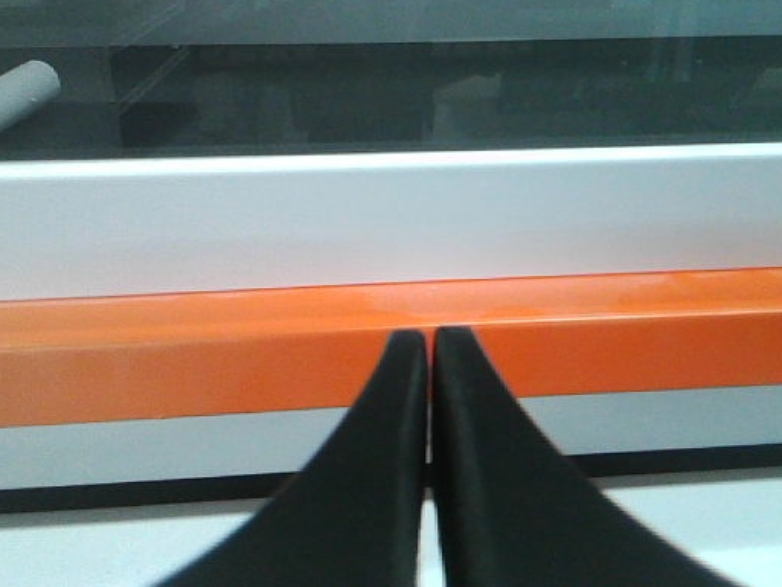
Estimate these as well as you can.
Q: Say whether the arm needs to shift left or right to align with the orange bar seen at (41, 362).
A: left
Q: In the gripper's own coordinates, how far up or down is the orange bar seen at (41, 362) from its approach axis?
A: down 3.5 centimeters
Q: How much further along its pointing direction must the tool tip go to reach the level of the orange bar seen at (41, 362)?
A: 5.6 centimeters
